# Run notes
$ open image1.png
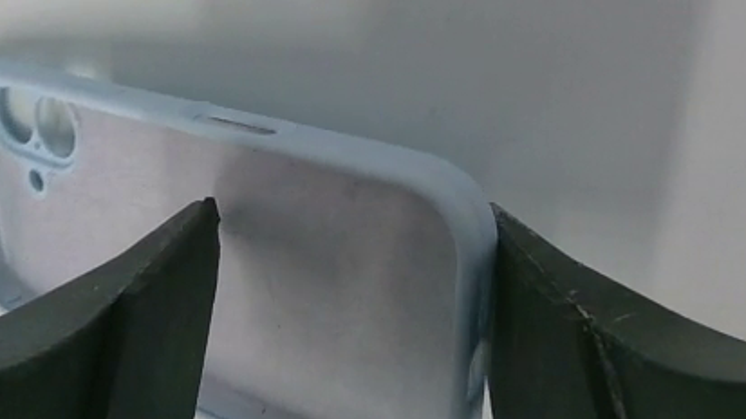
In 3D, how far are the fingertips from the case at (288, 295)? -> My estimate: 27 mm.
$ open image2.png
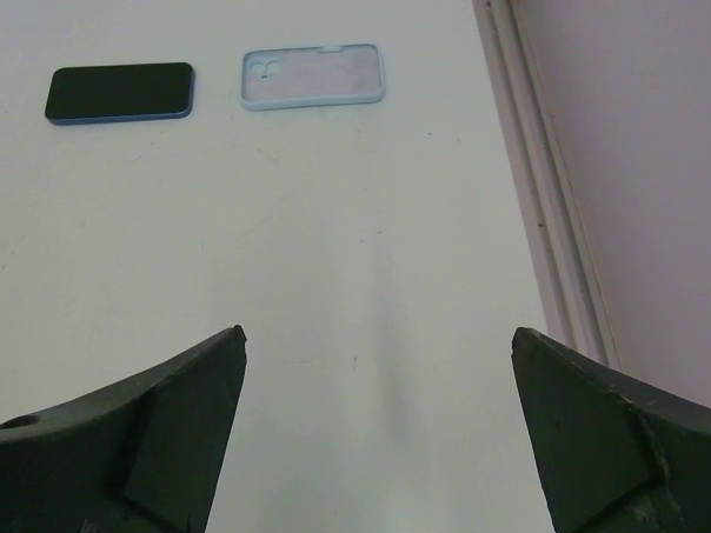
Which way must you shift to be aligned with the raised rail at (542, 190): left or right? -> For the raised rail at (542, 190), it's right.
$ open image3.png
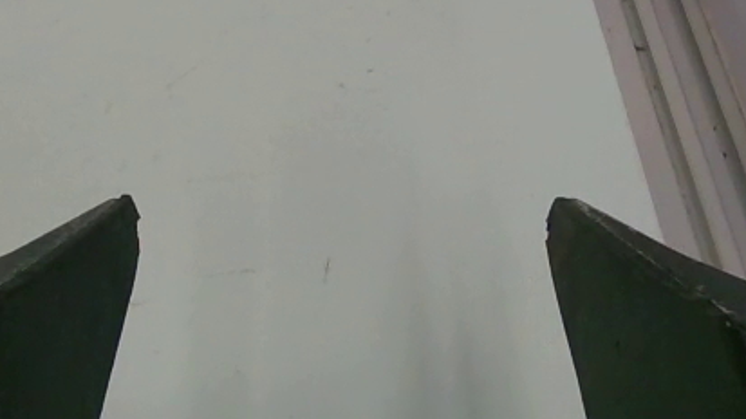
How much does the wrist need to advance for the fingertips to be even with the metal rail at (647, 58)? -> 210 mm more.
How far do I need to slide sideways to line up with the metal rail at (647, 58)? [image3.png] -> Should be 175 mm to the right.
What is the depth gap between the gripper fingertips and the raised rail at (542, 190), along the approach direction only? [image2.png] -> Looks like 275 mm.
